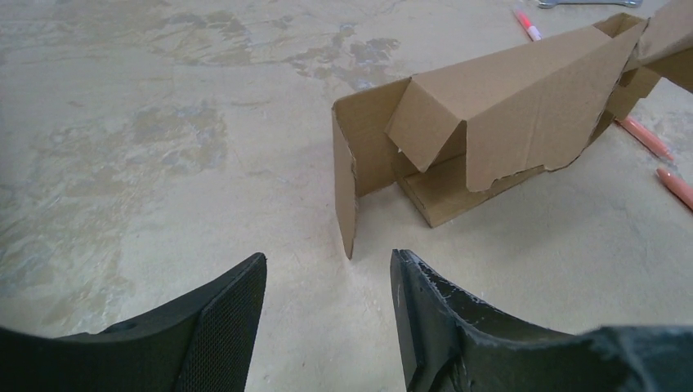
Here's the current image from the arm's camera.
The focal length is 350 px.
Distance from the claw tips to the paper box at (460, 130) is estimated at 10.9 cm.
